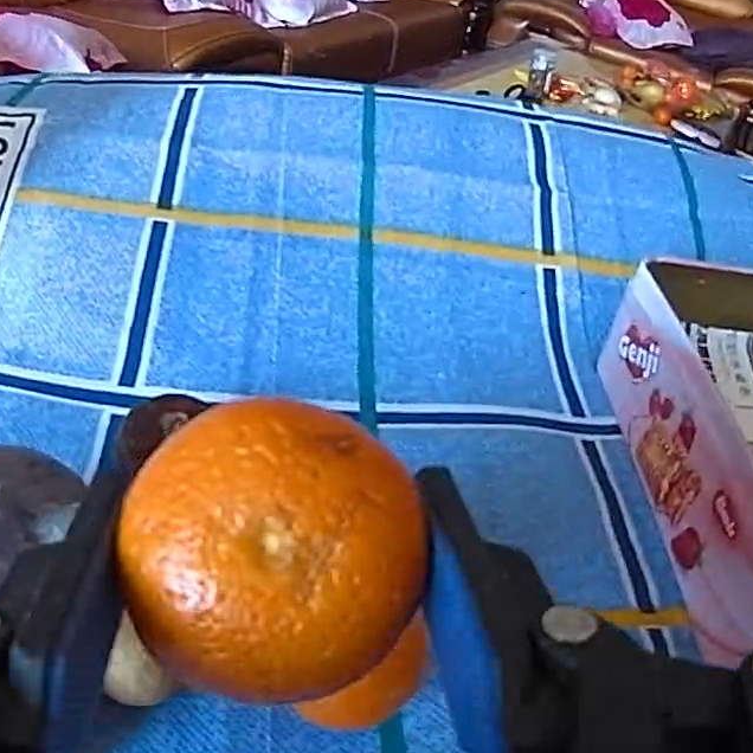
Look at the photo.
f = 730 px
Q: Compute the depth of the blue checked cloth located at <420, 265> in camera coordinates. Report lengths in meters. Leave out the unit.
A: 0.28
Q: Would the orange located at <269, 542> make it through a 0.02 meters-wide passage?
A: no
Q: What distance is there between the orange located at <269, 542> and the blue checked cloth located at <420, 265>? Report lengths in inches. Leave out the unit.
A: 8
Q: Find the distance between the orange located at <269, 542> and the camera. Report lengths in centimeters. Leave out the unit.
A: 9
